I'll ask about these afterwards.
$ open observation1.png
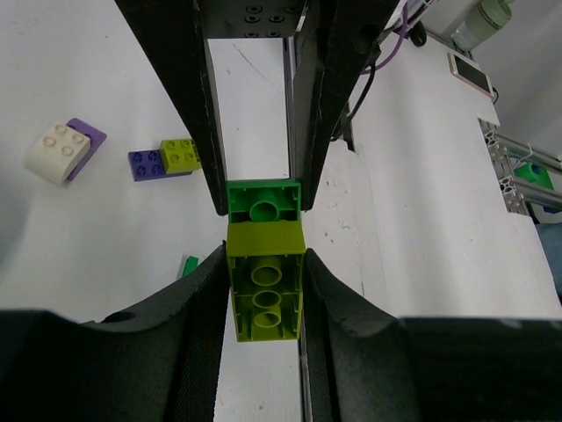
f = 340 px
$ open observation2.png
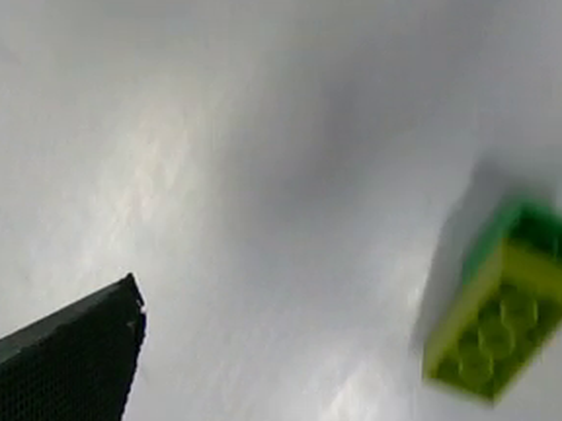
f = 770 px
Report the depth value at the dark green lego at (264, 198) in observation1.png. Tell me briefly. 14.1 cm from the camera.
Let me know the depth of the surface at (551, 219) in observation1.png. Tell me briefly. That's 89.9 cm.
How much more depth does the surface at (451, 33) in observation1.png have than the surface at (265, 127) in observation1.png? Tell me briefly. The surface at (451, 33) in observation1.png sits 43.2 cm further back.
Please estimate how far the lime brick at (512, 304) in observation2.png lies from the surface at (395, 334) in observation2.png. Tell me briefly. Somewhere around 5.8 cm.
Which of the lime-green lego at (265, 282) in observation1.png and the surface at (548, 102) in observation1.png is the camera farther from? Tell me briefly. The surface at (548, 102) in observation1.png, it's more distant.
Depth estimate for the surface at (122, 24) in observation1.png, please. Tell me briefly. Close to 43.0 cm.
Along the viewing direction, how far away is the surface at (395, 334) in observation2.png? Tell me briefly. 30.6 cm, roughly.
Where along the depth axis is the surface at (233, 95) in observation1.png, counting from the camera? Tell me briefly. 47.3 cm.
